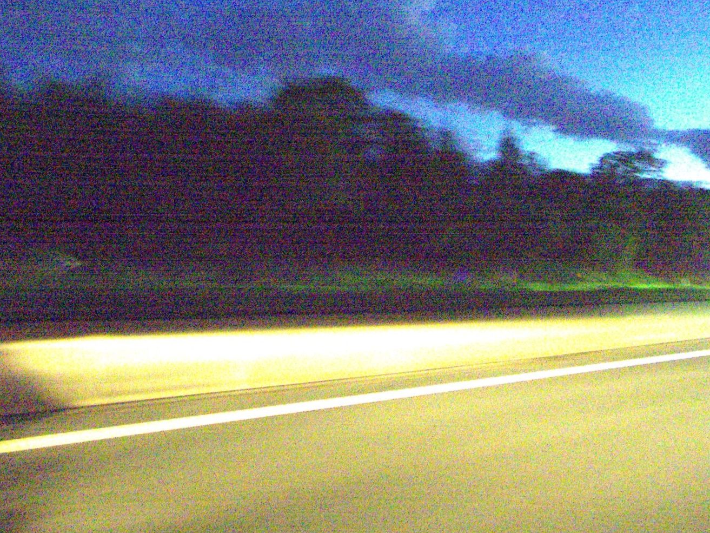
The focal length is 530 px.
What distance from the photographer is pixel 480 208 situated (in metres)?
42.8

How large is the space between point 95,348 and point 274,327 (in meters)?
2.22

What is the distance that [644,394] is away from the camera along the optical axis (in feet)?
22.7

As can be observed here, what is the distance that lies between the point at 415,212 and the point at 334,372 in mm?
31361

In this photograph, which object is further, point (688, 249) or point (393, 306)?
point (688, 249)

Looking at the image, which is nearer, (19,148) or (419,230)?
(19,148)

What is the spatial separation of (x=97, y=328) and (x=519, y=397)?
4.90m

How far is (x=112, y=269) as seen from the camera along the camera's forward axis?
25.9 metres

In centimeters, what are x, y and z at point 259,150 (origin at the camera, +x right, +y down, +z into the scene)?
(-567, -664, 3120)

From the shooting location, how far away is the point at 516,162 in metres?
57.8

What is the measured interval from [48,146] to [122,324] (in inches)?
1022

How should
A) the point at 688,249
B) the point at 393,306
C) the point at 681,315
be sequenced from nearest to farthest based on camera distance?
the point at 393,306
the point at 681,315
the point at 688,249

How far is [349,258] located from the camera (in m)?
36.4

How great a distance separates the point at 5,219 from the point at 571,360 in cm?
2615

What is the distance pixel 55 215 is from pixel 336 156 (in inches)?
619

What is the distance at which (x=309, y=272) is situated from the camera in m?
32.8

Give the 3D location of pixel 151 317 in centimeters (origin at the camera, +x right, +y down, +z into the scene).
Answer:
(-250, 60, 630)

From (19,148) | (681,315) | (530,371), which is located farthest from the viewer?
(19,148)

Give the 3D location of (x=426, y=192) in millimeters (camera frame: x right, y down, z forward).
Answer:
(6181, -6208, 47397)

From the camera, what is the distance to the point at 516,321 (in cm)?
981

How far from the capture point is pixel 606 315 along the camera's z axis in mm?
11396

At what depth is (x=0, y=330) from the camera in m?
5.10

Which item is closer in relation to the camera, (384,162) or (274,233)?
(274,233)
